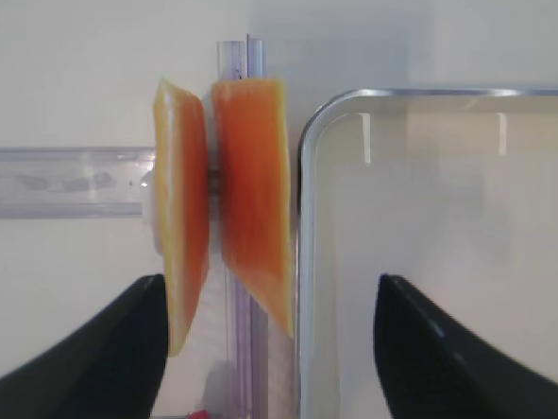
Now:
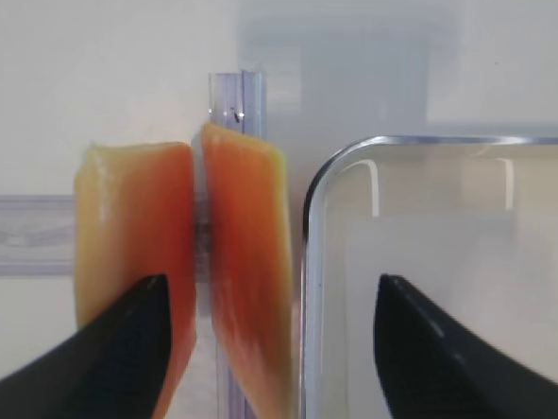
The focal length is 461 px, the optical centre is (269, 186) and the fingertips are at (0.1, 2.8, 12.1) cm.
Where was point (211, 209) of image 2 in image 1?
[222, 154]
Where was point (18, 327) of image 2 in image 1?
[56, 263]
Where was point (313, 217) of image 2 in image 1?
[306, 163]
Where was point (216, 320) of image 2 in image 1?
[226, 250]
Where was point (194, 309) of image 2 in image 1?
[207, 243]
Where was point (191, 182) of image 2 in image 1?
[204, 133]
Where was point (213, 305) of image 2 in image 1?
[223, 239]
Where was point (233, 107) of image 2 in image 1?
[238, 69]
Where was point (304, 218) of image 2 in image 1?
[298, 164]
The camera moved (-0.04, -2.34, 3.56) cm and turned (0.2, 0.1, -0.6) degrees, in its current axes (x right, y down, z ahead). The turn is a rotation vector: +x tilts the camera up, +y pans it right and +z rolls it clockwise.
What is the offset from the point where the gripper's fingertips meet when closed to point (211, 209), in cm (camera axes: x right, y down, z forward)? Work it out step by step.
Match in image 1: (222, 154)
Lens distortion: small
Corrected for the turn = (222, 154) rotated by (-0.2, -0.1, 0.6) degrees = (222, 155)
Shift in y = 155 - 209 = -54 px
Pixels from centre = 155 - 186 = -31 px
Depth = (focal length × move down - pixels from centre × move ahead) / shift = (461 × (-2.34) - (-31) × 3.56) / (-54) = (-1078.74 - (-110.36)) / (-54) = -968.38 / (-54) = 17.9 cm
Right of the camera = (x - centre x) × depth / focal length = (211 - 269) × 17.9 / 461 = -2.3 cm
Down from the camera = (y - centre y) × depth / focal length = (209 - 186) × 17.9 / 461 = 0.9 cm
From the fingertips = (right, down, depth) - fingertips = (-2.3, 0.9, 17.9) - (0.1, 2.8, 12.1) = (-2.4, -1.9, 5.8) cm
Between the fingers? no
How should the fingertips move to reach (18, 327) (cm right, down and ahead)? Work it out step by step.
Match in image 1: (56, 263)
Lens distortion: small
Corrected for the turn = (56, 263) rotated by (-0.2, -0.1, 0.6) degrees = (54, 262)
Shift in y = 262 - 327 = -65 px
Pixels from centre = 262 - 186 = 76 px
Depth = (focal length × move down - pixels from centre × move ahead) / shift = (461 × (-2.34) - 76 × 3.56) / (-65) = (-1078.74 - 270.56) / (-65) = -1349.3 / (-65) = 20.8 cm
Right of the camera = (x - centre x) × depth / focal length = (18 - 269) × 20.8 / 461 = -11.3 cm
Down from the camera = (y - centre y) × depth / focal length = (327 - 186) × 20.8 / 461 = 6.4 cm
From the fingertips = (right, down, depth) - fingertips = (-11.3, 6.4, 20.8) - (0.1, 2.8, 12.1) = (-11.4, 3.6, 8.7) cm
Between the fingers? no
